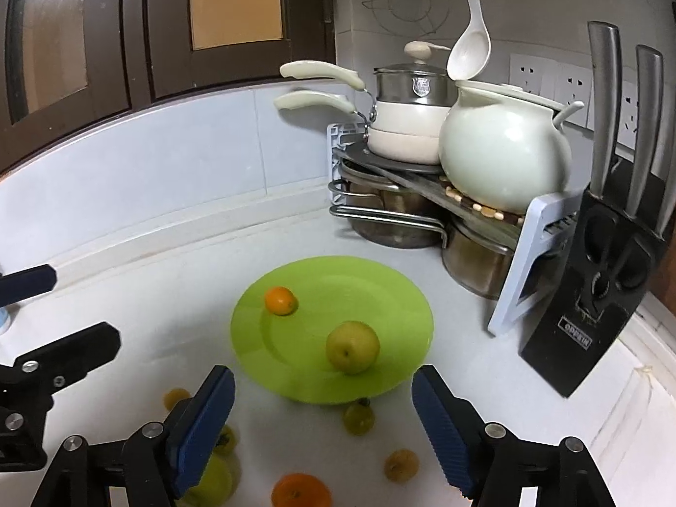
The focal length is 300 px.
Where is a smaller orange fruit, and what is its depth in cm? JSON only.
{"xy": [279, 299], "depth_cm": 33.6}
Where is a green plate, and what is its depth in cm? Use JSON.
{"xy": [279, 350], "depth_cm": 30.8}
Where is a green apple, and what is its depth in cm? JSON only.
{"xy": [353, 343], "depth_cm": 26.0}
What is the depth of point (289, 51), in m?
0.449
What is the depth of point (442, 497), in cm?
18.3
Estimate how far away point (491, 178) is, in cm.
24.5
